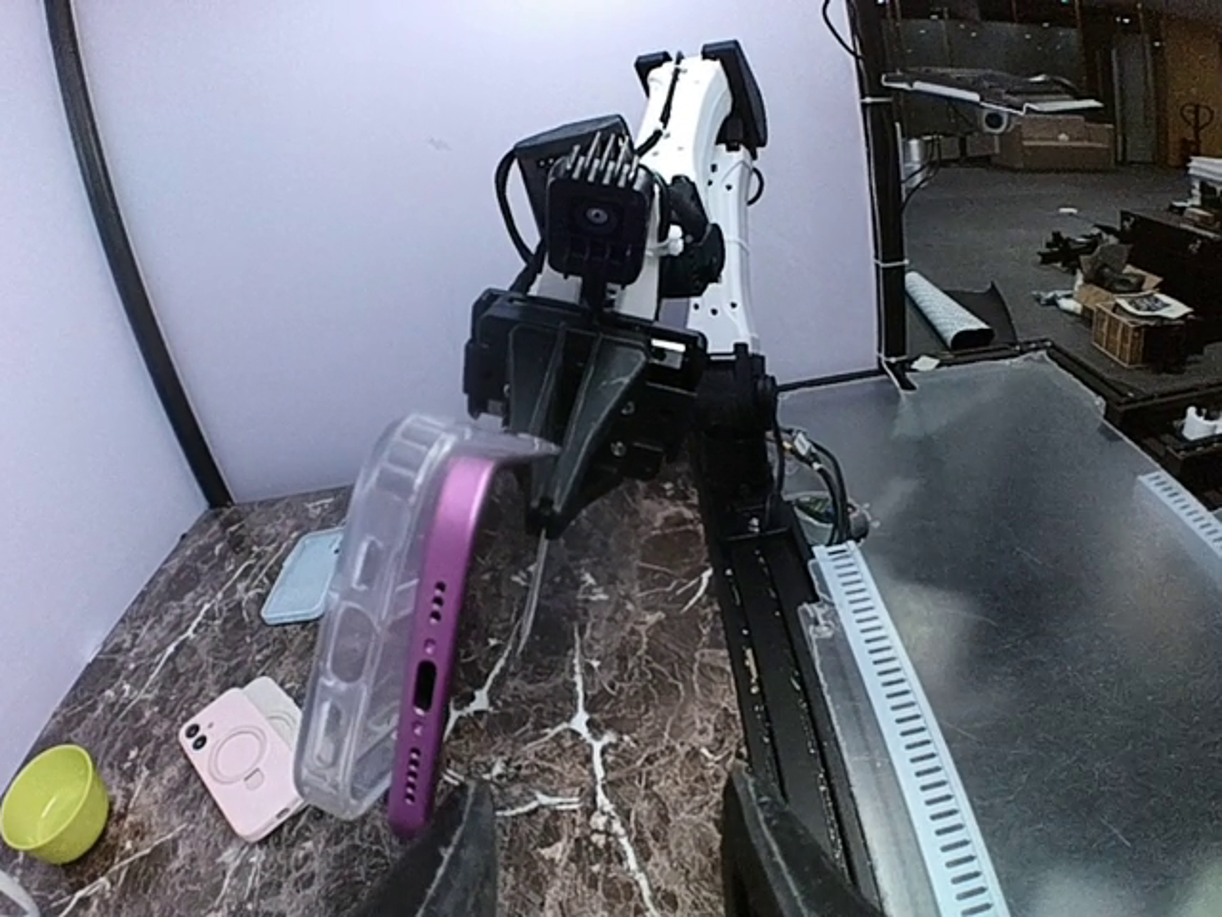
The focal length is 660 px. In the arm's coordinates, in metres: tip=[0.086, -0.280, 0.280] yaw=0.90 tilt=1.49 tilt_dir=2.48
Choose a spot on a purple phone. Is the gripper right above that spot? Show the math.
Purple phone: at (468, 478)
Where the gripper would land: below the picture
Offset right in the picture ≈ -0.013 m
Offset up in the picture ≈ 0.027 m
Picture right, in the arm's axes = (cos(yaw), sin(yaw)) = (cos(0.90), sin(0.90)) = (0.622, 0.783)
Picture up, in the arm's axes = (-sin(yaw), cos(yaw)) = (-0.783, 0.622)
Move = offset right × picture right + offset up × picture up = -0.013 × (0.622, 0.783) + 0.027 × (-0.783, 0.622) = (-0.029, 0.007) m
Goal = tip + move = (0.086, -0.280) + (-0.029, 0.007) = (0.057, -0.273) m
Length of the move = √((-0.029)² + 0.007²) = 0.030 m
Lined up (within 0.02 m)? 0.030 ≥ 0.02, so no
